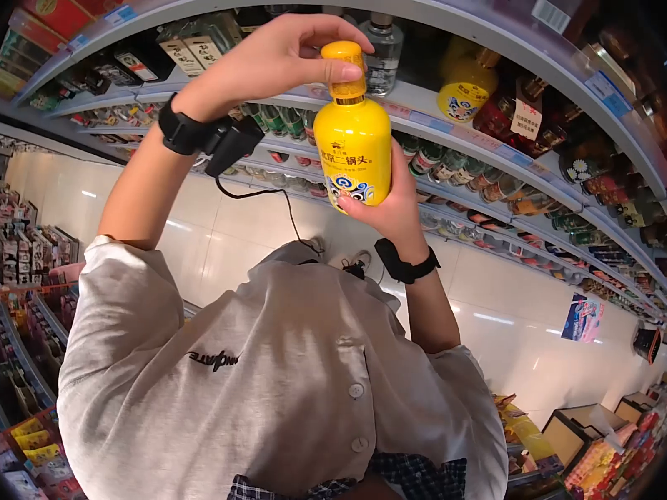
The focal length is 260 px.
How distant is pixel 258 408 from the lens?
136 mm

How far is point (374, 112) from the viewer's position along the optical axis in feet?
0.768

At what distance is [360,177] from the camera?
0.877 feet

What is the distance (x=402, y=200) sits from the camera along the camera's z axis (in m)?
0.306

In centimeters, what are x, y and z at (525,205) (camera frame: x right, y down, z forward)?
(63.2, -14.4, 66.0)

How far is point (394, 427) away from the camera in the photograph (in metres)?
0.153

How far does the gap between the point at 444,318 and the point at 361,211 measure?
22.3 centimetres

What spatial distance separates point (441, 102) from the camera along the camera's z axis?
15.42 inches

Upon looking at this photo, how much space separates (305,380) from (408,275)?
0.781 ft

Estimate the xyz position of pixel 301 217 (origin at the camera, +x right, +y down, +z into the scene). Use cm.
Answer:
(-18.6, -18.5, 147.0)

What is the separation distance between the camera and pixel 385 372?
0.656ft

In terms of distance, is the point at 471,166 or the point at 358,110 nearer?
the point at 358,110

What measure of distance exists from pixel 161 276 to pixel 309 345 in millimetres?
180

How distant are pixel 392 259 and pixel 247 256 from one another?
139.1 cm

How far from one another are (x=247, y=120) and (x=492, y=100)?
423 mm

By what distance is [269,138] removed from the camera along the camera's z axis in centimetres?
78.9

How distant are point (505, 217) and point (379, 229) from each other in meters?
0.718

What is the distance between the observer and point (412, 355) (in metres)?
0.262

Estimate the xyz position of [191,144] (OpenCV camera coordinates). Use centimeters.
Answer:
(-12.5, -9.5, 18.9)

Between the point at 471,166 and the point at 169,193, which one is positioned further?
the point at 471,166
